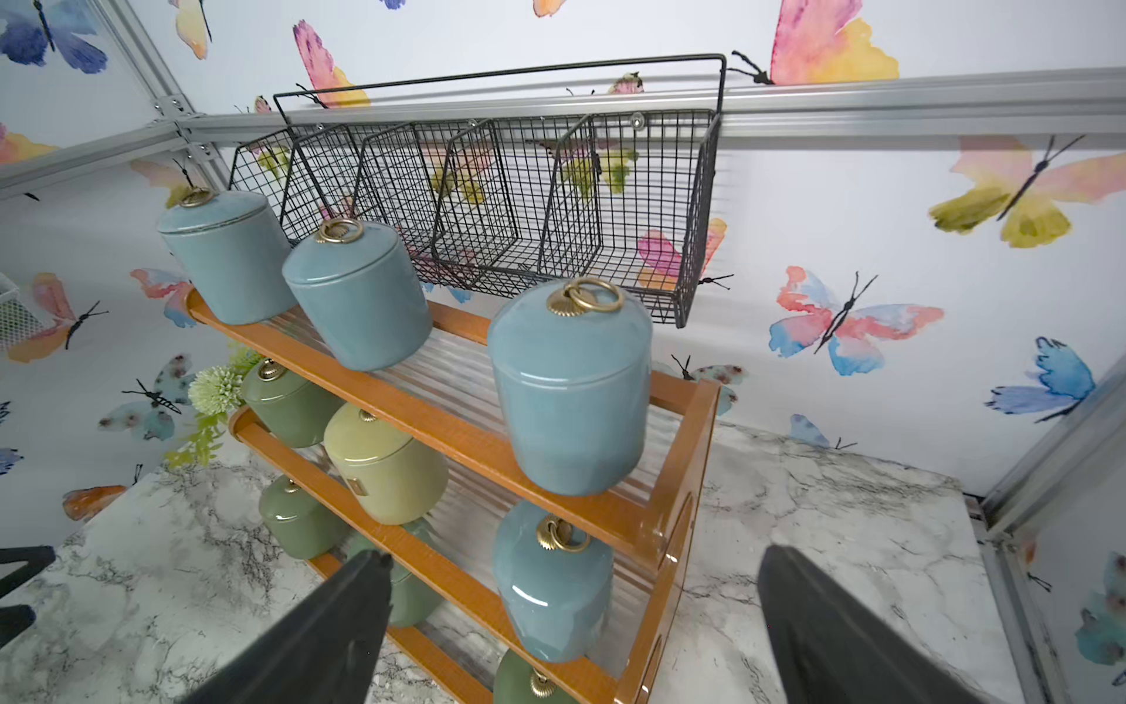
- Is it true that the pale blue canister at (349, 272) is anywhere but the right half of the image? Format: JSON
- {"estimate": "yes"}
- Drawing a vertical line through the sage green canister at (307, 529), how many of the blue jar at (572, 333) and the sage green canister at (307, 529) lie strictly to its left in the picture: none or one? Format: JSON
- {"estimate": "none"}
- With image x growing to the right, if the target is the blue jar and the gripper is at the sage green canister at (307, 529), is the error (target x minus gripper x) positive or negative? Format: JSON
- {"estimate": "positive"}
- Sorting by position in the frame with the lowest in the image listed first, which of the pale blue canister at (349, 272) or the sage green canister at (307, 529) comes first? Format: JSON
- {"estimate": "the sage green canister"}
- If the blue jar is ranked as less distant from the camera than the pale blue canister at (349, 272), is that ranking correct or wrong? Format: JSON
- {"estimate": "correct"}
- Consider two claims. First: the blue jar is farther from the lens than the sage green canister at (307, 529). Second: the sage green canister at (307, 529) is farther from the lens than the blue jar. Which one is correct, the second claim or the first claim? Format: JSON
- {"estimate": "the second claim"}
